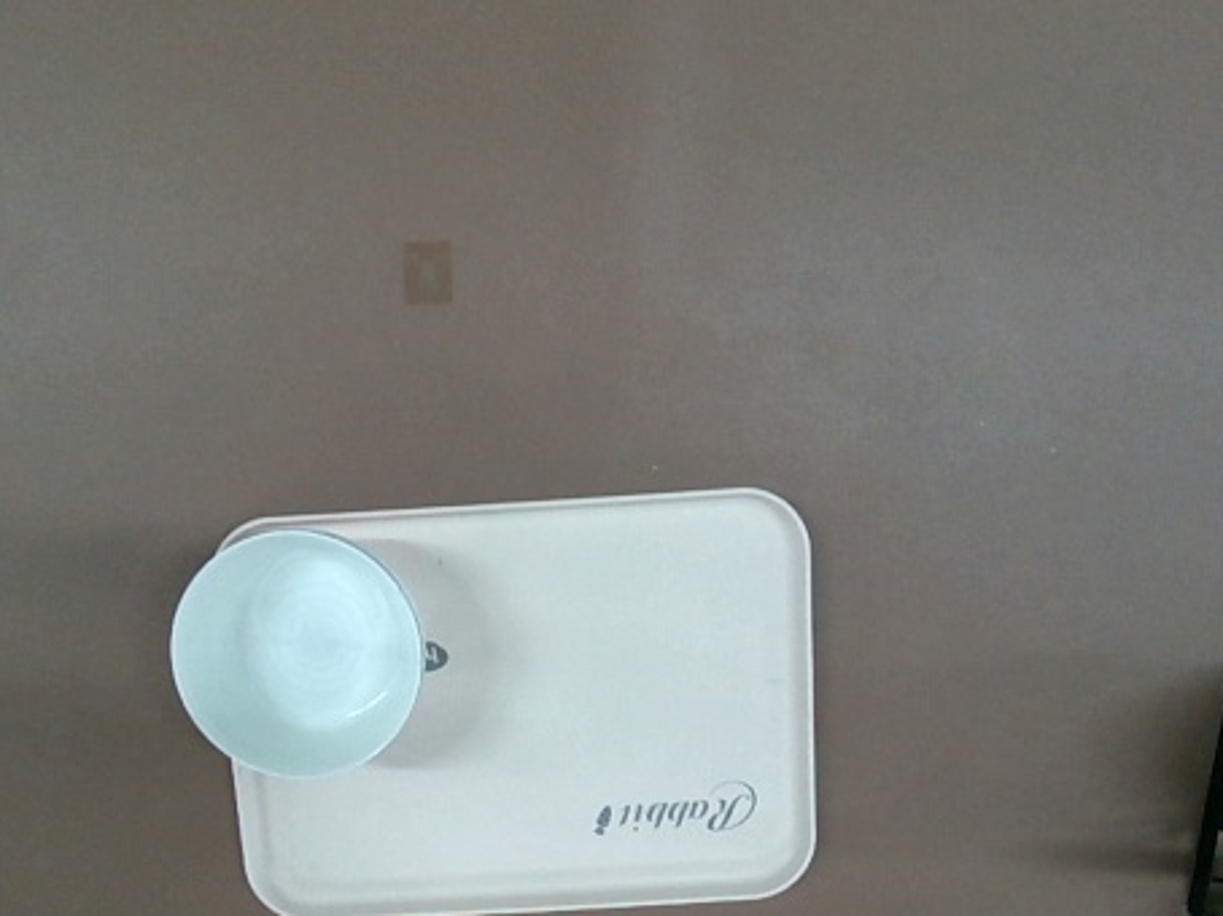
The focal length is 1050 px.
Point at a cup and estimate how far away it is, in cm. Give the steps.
Location: (303, 656)
Edges: (206, 563), (387, 744)
Span in pixels = sqrt((387 - 206)^2 + (744 - 563)^2) = 256 px
True span: about 12.2 cm
Distance from the camera = focal length * true span / span in pixels = 1050 * 12.2 / 256 = 50.0 cm
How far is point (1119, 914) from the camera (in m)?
0.57
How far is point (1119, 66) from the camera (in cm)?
49.6
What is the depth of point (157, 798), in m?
0.57
